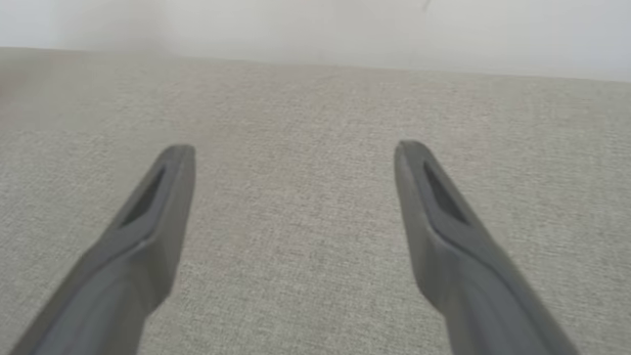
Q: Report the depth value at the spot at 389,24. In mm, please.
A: About 533 mm
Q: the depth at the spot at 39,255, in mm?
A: About 266 mm
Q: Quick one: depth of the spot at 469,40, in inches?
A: About 20 in
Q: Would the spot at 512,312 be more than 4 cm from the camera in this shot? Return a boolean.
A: True
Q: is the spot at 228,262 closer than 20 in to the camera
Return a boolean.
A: True
